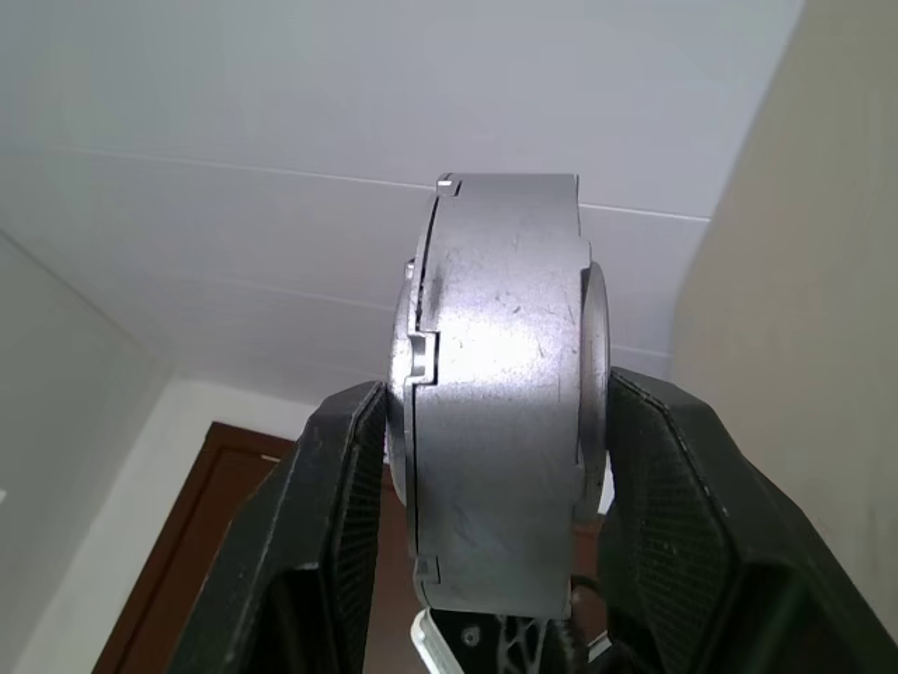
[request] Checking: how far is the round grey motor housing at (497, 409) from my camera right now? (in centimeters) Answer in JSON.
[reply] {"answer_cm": 9.2}
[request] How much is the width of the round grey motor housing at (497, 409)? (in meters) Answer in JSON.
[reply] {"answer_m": 0.037}
